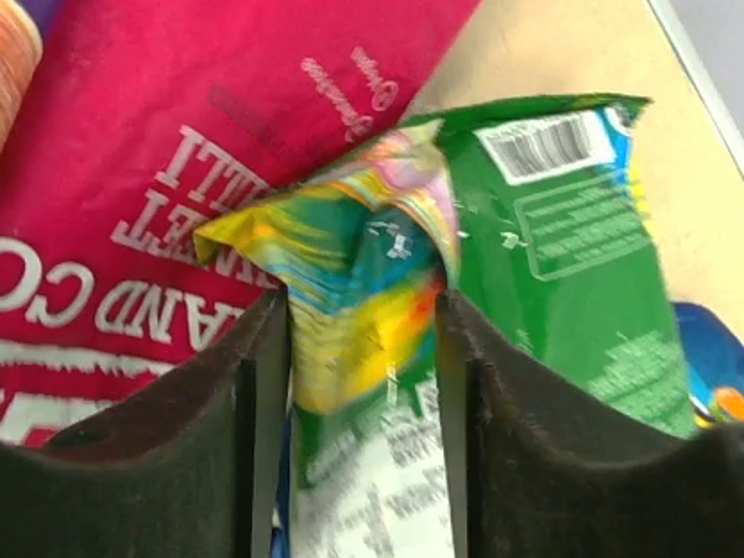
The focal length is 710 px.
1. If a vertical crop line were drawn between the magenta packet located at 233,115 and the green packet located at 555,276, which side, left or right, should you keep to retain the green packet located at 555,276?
right
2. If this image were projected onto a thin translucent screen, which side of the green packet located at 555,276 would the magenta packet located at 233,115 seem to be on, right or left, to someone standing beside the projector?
left
